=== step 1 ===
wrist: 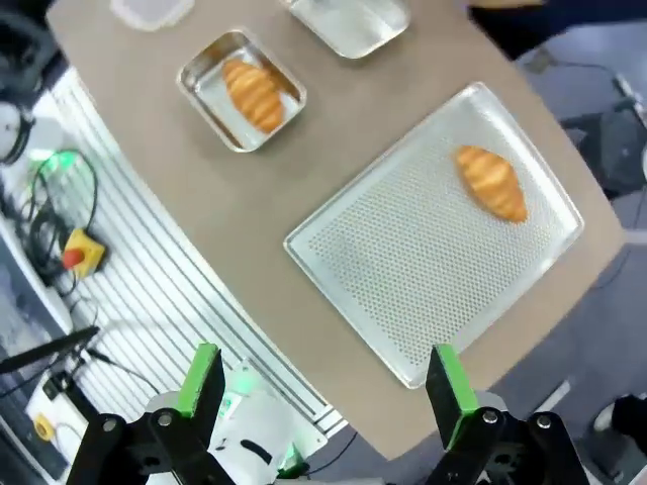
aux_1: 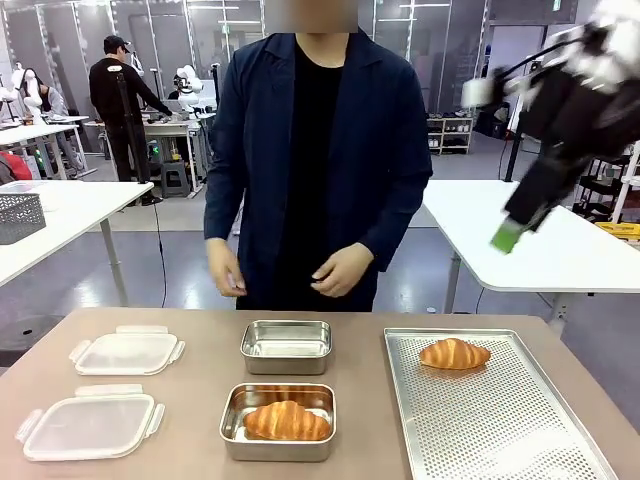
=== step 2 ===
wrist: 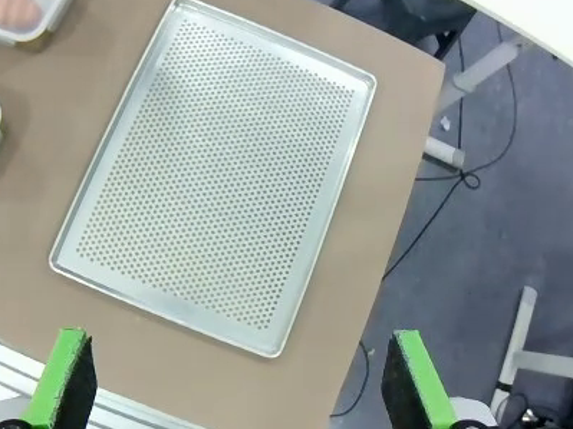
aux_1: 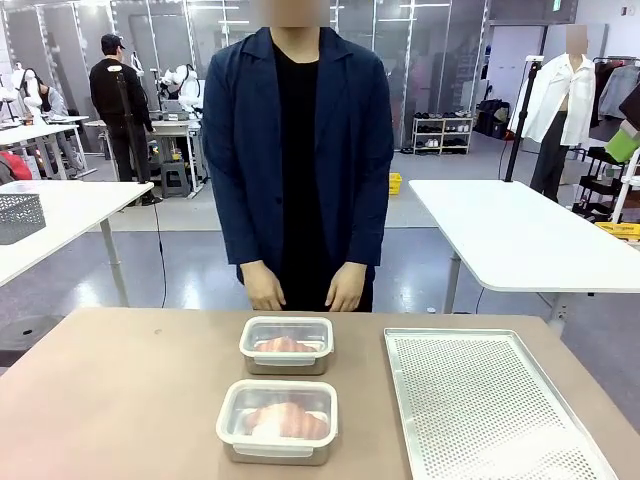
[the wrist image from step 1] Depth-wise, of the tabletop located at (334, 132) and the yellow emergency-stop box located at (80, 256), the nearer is the tabletop.
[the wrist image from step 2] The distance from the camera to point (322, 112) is 0.691 m.
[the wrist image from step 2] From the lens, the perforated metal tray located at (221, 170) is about 0.653 m away.
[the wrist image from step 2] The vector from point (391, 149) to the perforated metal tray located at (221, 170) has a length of 0.235 m.
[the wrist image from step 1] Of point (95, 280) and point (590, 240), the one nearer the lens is point (590, 240).
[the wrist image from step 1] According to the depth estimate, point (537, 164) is 0.517 m from the camera.
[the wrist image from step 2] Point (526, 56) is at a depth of 1.828 m.
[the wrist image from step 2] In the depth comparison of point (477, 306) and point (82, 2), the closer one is point (82, 2).
